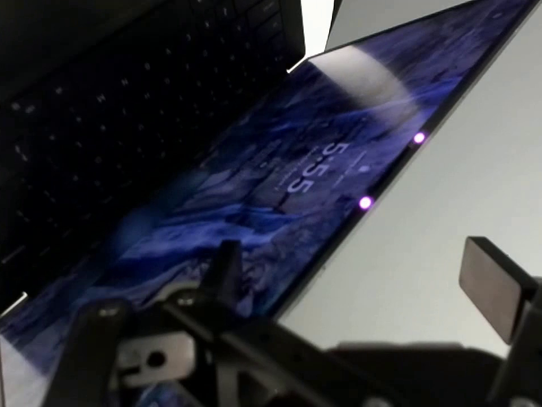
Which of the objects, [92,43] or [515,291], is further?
[92,43]

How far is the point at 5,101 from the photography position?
226mm

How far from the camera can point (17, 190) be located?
0.824ft

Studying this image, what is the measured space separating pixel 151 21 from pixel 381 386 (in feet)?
0.870

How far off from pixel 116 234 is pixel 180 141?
0.289ft

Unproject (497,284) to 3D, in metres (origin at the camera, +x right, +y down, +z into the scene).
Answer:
(0.074, 0.026, 0.135)

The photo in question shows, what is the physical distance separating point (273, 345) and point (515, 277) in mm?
84

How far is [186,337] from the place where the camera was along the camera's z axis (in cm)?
11.3

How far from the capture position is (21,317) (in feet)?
0.898

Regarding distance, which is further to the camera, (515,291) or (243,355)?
(515,291)

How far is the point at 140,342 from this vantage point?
106 millimetres

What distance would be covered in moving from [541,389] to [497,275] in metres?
0.067

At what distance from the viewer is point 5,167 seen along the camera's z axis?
0.240m

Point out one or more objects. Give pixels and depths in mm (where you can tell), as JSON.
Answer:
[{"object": "dark keyboard", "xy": [104, 107], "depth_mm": 270}, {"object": "lit screen", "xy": [273, 186]}]

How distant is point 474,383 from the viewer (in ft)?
0.278

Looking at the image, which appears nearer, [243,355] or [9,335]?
[243,355]

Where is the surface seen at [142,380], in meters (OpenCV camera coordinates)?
(-0.035, 0.048, 0.113)

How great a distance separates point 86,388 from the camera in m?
0.082
